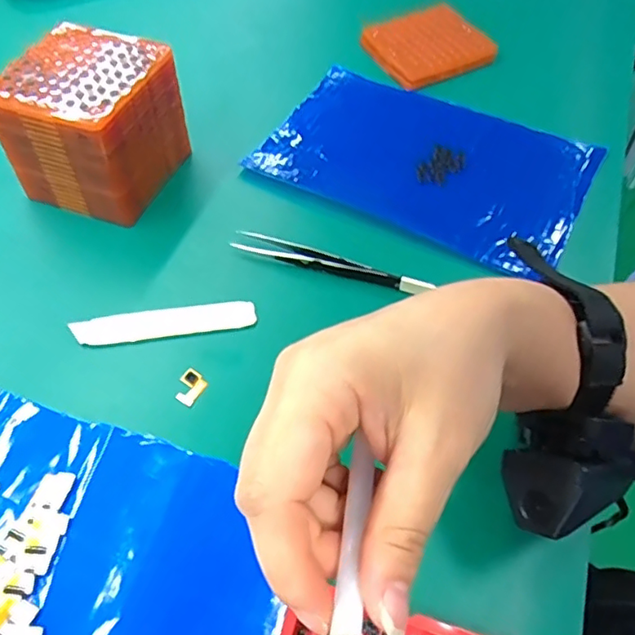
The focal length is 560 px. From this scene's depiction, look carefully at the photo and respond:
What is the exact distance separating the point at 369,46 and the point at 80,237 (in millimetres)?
296

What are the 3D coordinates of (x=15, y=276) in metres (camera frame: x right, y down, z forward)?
(-0.183, -0.025, 0.341)

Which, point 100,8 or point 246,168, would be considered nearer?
point 246,168

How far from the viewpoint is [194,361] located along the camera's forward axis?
31.2cm

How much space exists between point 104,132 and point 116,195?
43 millimetres

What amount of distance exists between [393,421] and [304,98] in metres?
0.353

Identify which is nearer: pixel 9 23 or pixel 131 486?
pixel 131 486

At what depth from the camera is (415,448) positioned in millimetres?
164

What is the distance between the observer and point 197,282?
1.126ft

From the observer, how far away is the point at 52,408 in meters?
0.297

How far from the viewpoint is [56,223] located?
37.1 cm

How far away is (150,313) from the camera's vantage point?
1.082 ft

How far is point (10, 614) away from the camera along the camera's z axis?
9.46 inches

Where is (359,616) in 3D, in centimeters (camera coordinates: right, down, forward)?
(1.1, 8.0, 15.1)

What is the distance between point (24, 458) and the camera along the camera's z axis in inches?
11.08

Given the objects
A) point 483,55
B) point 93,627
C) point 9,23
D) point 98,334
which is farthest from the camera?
point 9,23

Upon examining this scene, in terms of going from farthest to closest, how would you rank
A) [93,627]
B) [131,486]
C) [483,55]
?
[483,55] → [131,486] → [93,627]

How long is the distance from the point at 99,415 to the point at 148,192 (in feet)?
0.532

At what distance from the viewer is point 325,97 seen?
45.1 cm

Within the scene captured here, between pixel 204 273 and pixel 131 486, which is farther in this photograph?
pixel 204 273

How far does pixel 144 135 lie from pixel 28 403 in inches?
6.92

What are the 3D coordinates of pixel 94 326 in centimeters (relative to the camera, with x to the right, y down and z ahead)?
(-12.8, 0.5, 32.4)

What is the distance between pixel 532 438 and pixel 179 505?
6.46 inches
